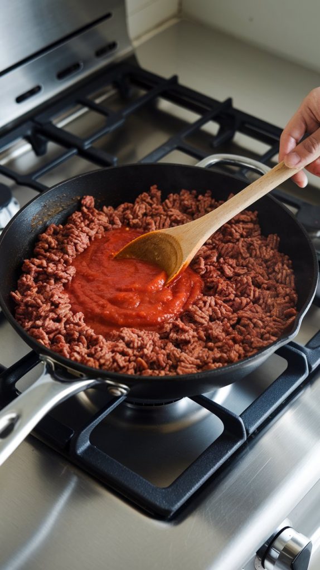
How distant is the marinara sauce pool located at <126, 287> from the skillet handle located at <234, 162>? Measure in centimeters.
21

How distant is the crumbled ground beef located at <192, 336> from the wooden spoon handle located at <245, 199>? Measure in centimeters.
14

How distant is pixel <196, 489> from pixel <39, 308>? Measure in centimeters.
22

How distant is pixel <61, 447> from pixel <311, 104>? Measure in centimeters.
42

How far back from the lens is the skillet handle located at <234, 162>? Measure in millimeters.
1066

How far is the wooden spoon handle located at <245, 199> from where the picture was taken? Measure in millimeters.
954

